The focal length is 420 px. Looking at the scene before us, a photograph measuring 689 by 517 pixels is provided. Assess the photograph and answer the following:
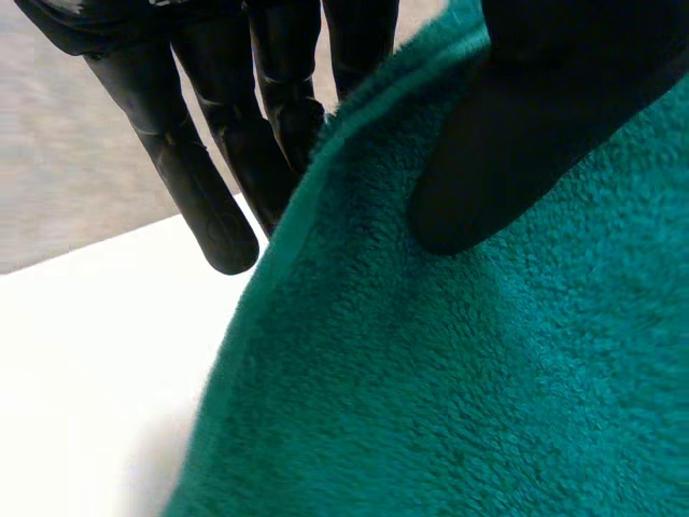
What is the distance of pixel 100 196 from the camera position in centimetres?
51.6

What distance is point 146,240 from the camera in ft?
1.579

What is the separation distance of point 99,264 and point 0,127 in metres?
0.185

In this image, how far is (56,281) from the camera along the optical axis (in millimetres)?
408

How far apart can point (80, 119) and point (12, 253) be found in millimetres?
172

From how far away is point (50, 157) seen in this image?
477 millimetres

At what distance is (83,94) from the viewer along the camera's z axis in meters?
0.484

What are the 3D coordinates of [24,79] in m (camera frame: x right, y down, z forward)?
(-0.345, -0.196, 0.449)

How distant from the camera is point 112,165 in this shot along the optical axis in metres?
0.517

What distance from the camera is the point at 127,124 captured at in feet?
1.699

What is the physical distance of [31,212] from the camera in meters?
0.478

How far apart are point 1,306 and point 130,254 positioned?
117mm

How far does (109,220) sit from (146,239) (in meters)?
0.083

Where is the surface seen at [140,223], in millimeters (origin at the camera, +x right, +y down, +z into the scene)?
(-268, -51, 550)

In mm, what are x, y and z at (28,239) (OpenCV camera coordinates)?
(-364, -26, 481)

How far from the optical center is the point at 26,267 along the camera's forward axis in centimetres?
48.3
